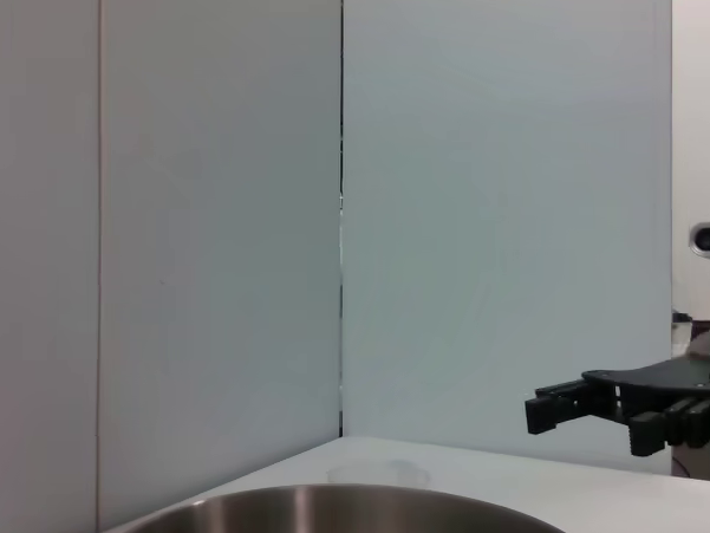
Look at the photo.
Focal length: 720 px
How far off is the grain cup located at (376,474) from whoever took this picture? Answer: 0.75 m
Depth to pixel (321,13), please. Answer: 0.88 m
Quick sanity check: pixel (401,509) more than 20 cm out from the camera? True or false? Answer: true
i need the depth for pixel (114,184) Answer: 0.61 m
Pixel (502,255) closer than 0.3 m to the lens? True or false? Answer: false
